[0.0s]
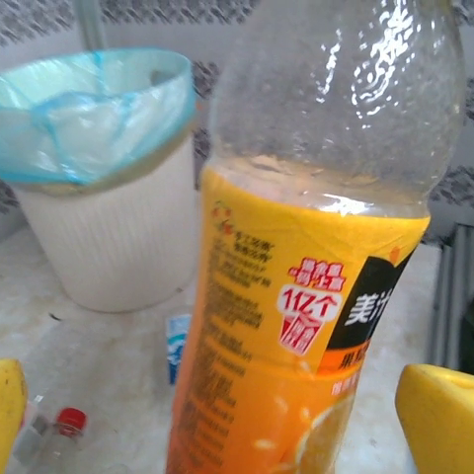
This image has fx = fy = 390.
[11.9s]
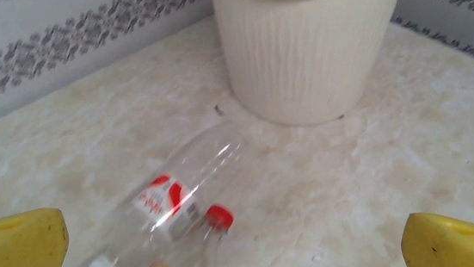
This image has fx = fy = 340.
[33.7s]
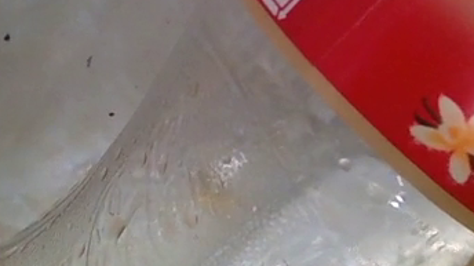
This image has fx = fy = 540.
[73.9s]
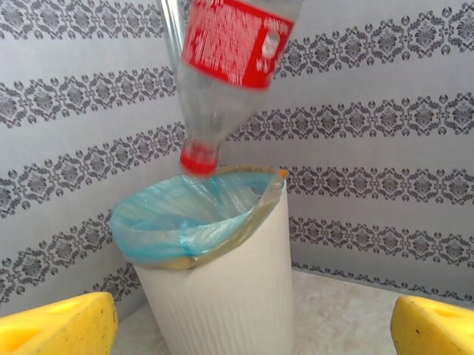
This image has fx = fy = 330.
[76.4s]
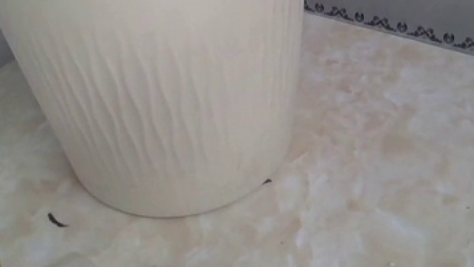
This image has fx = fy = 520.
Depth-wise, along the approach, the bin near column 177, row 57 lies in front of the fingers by 221mm.
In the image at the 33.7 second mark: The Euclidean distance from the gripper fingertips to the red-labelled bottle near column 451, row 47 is 55mm.
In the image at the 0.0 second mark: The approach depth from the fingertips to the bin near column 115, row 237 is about 346mm.
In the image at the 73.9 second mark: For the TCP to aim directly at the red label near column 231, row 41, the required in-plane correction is 13mm to the left and 68mm up.
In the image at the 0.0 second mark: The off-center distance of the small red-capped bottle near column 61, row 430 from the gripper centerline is 149mm to the left.
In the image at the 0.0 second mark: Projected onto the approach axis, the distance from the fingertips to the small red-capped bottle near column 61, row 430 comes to 194mm.
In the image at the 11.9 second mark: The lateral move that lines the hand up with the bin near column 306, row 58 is 83mm to the right.
